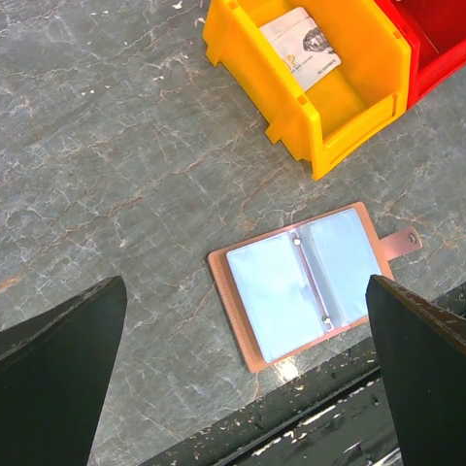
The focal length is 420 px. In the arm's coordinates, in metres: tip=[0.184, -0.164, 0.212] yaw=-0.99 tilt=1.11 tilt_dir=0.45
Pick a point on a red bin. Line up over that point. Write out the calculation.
Red bin: pixel (440, 24)
Spot straight below the gripper: (185, 309)
Gap right in the picture ≈ 0.253 m
Gap up in the picture ≈ 0.294 m
Picture right, in the arm's axes = (cos(yaw), sin(yaw)) = (cos(-0.99), sin(-0.99)) = (0.549, -0.836)
Picture up, in the arm's axes = (-sin(yaw), cos(yaw)) = (0.836, 0.549)
Move = gap right · picture right + gap up · picture up = 0.253 · (0.549, -0.836) + 0.294 · (0.836, 0.549) = (0.385, -0.050) m
Goal = tip + move = (0.184, -0.164) + (0.385, -0.050) = (0.569, -0.214) m
Distance to move = √(0.385² + (-0.050)²) = 0.388 m
Lined up before moving (within 0.02 m)? 0.388 ≥ 0.02, so no
